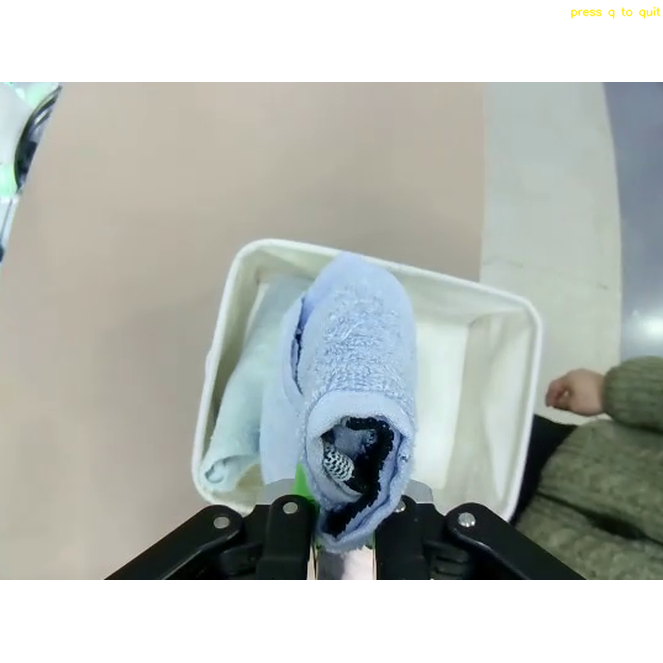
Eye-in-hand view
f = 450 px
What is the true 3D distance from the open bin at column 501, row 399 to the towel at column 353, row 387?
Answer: 352 mm or so.
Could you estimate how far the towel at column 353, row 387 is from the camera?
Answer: 102 mm.
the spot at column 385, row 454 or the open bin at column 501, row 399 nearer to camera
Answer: The spot at column 385, row 454, by the look of it.
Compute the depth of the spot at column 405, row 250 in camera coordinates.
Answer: Estimated at 518 mm.
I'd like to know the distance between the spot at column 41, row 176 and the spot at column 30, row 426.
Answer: Looks like 312 mm.
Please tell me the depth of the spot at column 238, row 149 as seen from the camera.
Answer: Somewhere near 505 mm.
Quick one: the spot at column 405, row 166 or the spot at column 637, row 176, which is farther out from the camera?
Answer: the spot at column 637, row 176
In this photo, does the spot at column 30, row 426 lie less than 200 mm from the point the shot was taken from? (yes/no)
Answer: no
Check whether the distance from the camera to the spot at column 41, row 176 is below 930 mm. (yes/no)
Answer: yes
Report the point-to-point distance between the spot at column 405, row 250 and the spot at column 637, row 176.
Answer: Approximately 1882 mm.
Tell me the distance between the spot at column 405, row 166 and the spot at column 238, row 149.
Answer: Straight line: 207 mm.
